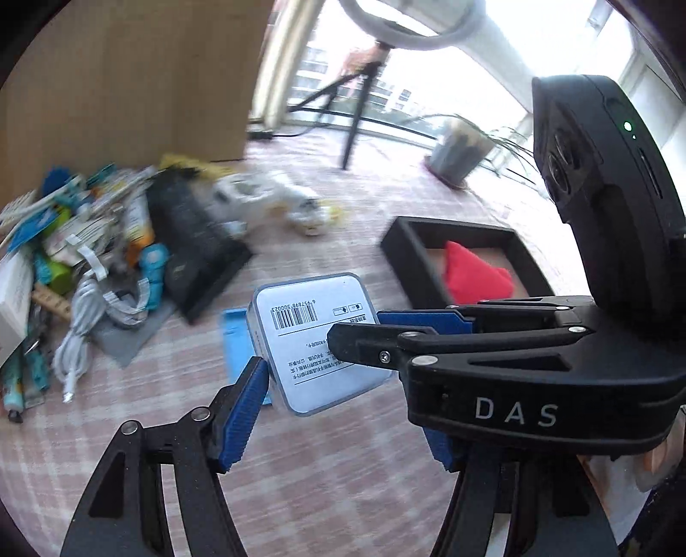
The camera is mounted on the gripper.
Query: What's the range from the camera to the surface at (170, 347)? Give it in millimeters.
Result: Around 169 millimeters.
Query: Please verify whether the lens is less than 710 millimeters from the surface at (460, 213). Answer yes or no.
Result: Yes.
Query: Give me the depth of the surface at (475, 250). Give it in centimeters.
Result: Around 39.2 centimeters.
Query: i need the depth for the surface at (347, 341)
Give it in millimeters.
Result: Around 114 millimeters.
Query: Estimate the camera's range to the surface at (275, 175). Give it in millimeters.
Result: Around 262 millimeters.
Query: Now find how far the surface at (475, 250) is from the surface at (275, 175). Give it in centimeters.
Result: Around 32.7 centimeters.
